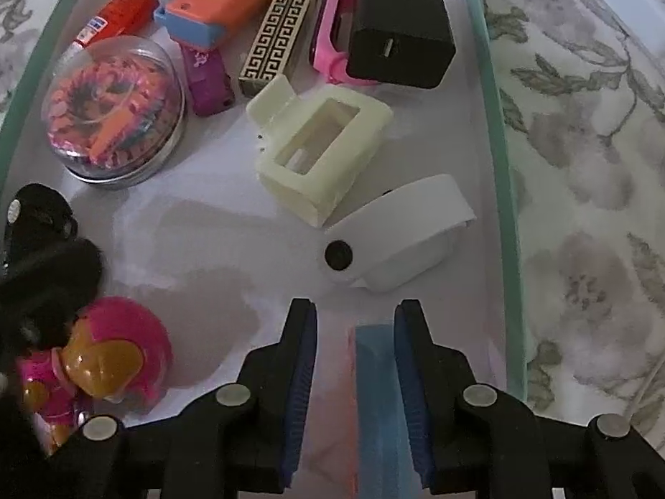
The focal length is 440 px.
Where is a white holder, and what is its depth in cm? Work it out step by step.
Location: (401, 240)
Edges: (330, 275), (465, 197)
Apparent size = √((465 − 330)² + (275 − 197)²) = 156 px
True size ≈ 5.2 cm
Distance from the camera = focal length × true size ÷ apparent size = 440 × 5.2 ÷ 156 = 14.7 cm
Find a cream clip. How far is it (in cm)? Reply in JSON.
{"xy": [326, 150], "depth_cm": 16.9}
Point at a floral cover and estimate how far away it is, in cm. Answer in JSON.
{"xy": [595, 193], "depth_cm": 19.8}
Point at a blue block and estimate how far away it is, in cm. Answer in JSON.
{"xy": [380, 408], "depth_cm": 11.9}
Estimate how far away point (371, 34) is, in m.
0.166
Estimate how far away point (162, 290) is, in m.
0.168
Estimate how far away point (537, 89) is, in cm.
21.8
